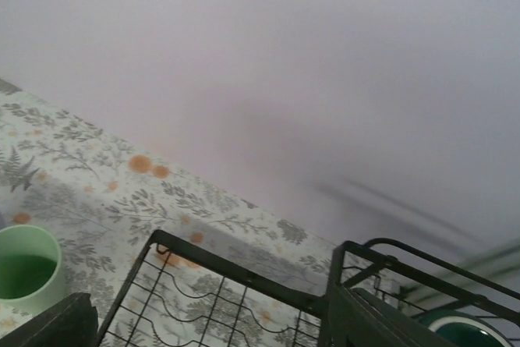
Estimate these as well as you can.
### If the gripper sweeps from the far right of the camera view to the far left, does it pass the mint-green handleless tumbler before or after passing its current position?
After.

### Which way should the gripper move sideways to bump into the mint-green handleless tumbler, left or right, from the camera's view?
Left.

